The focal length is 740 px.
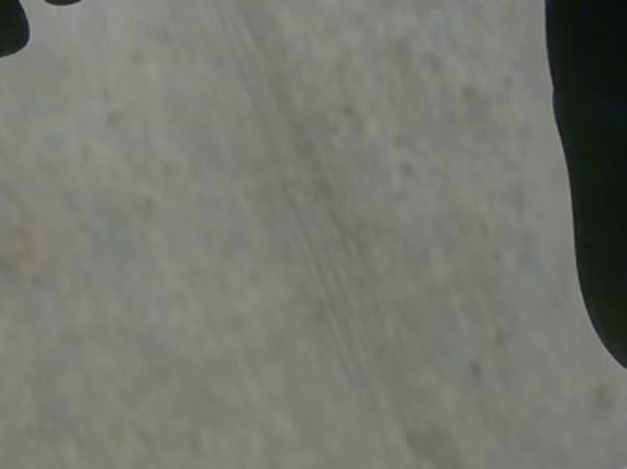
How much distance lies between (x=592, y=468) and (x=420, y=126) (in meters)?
0.373

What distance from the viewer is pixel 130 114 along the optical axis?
0.652 metres

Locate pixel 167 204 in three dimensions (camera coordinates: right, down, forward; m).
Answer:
(-0.130, -0.027, 0.651)

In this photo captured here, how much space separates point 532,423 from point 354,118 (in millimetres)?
339

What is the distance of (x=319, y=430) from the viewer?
66.2cm

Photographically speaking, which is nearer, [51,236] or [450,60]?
[51,236]

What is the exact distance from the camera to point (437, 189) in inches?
28.22

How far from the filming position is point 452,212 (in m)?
0.718

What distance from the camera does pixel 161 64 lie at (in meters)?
0.664

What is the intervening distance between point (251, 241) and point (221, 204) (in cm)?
4.3

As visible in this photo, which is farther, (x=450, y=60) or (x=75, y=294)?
(x=450, y=60)

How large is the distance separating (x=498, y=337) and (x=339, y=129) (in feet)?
0.826

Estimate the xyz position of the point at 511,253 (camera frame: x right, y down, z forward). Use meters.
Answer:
(0.194, 0.018, 0.728)

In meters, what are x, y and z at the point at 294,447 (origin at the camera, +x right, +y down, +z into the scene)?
(-0.017, 0.190, 0.655)

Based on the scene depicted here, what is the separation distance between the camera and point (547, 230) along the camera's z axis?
74.1 cm

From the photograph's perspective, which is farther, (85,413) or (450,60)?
(450,60)

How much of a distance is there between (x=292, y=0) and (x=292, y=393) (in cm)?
37.0

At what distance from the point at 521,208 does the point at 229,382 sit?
0.333 metres

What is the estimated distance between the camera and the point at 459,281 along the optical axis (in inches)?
28.03

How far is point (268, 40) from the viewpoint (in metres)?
0.692

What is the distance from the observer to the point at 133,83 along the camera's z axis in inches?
25.82
